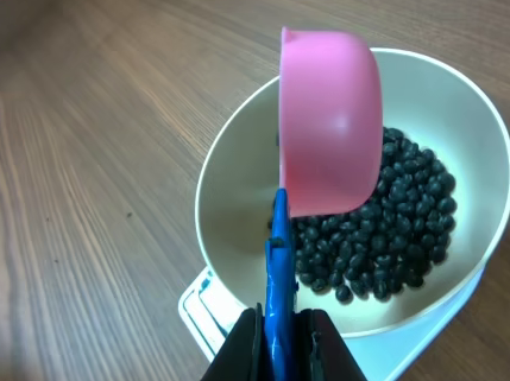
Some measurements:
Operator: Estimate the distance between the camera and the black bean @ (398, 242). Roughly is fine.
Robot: 22 centimeters.
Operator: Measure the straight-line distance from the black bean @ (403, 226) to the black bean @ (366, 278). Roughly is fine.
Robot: 4 centimeters.
